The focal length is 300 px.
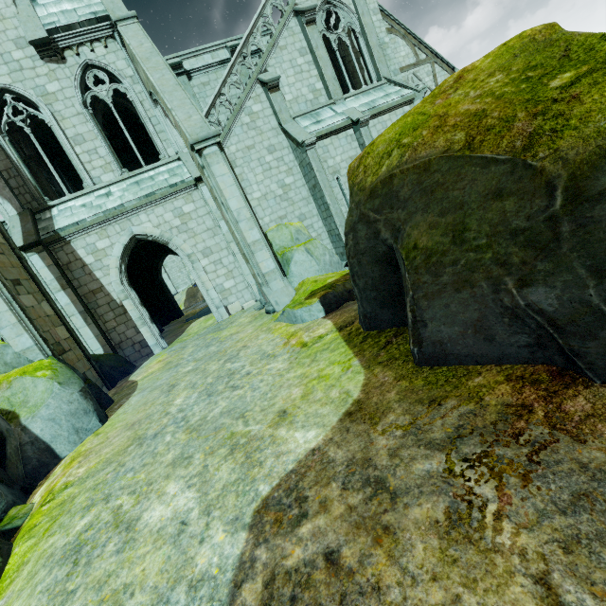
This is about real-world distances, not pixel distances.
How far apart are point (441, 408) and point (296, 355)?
3.28 meters

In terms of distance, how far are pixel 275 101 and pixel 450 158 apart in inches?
550

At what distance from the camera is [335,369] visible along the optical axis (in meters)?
4.70

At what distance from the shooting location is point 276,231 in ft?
39.0

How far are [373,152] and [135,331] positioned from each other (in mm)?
11891

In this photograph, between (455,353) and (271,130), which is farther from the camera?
(271,130)

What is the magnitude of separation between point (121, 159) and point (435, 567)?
2657 centimetres

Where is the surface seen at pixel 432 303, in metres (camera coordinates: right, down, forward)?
(1.52, 0.01, 3.55)

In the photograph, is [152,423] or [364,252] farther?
[152,423]

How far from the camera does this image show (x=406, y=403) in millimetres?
3291

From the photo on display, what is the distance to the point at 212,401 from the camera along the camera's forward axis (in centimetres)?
565

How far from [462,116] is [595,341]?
3094mm

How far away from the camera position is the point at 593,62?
3.21 meters

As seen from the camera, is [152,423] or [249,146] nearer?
[152,423]

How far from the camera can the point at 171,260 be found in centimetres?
4681

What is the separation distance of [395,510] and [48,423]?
7.55m

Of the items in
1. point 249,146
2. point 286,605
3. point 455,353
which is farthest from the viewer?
point 249,146

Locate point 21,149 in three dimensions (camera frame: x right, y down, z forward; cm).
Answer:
(-1280, -699, 1377)

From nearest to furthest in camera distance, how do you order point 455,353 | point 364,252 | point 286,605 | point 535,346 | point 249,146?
point 286,605
point 535,346
point 455,353
point 364,252
point 249,146

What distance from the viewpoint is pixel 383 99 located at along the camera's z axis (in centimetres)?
1564

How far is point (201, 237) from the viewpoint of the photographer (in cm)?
1327

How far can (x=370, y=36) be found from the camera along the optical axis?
15.8 meters

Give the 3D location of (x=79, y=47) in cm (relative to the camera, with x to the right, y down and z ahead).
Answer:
(-882, -1005, 1193)
